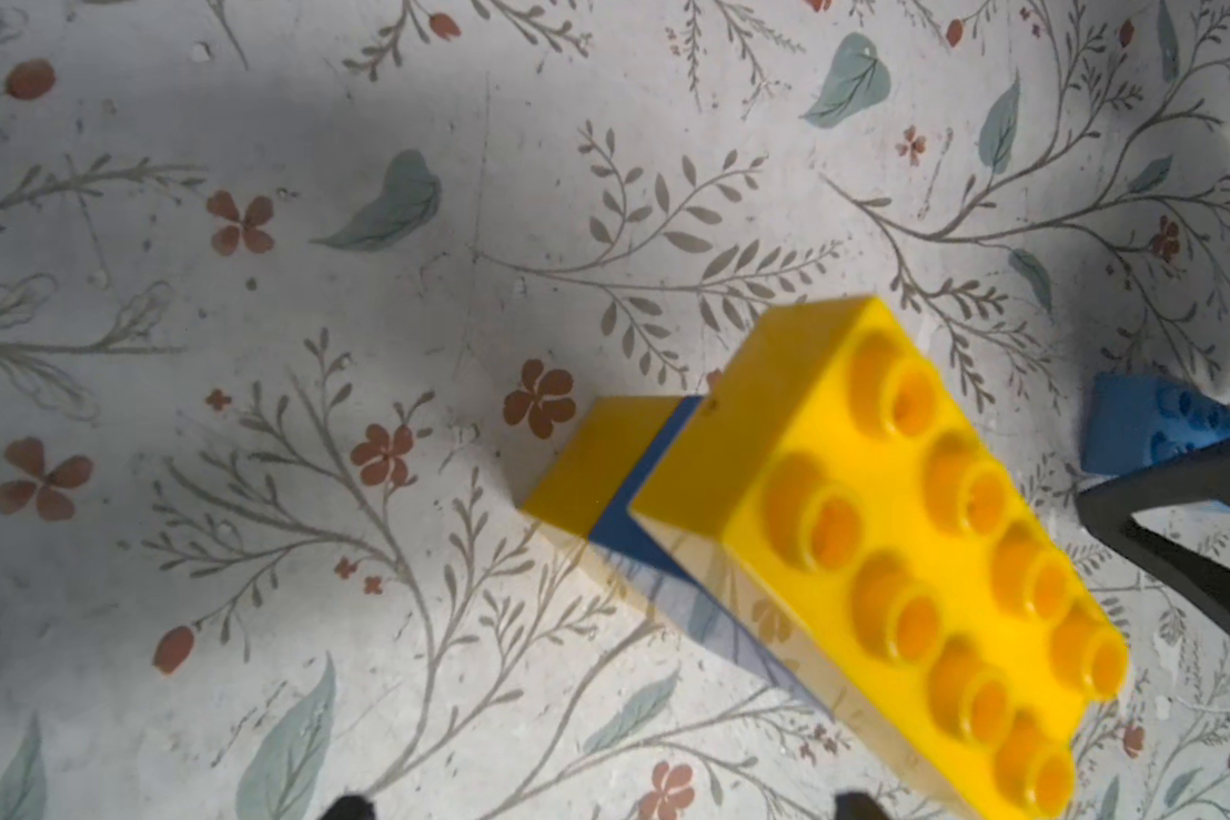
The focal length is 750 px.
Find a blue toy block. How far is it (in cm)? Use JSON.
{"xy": [1149, 419], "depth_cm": 23.1}
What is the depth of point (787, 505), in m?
0.074
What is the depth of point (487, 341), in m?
0.163
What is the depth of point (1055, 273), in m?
0.242
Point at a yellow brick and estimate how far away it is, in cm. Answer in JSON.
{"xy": [832, 498], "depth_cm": 7.6}
